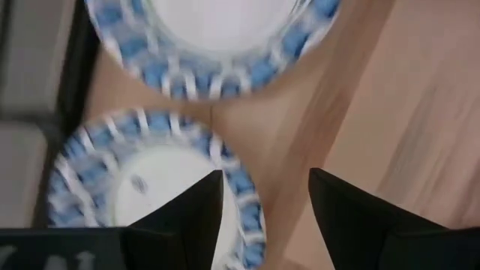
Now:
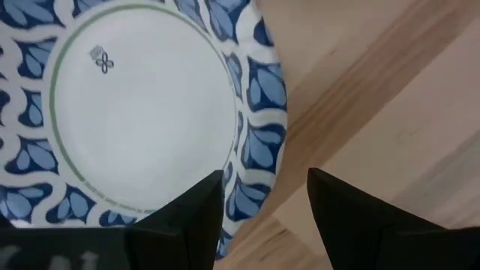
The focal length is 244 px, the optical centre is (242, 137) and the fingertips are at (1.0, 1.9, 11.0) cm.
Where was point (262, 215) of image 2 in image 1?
[277, 258]
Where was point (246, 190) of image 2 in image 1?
[249, 247]
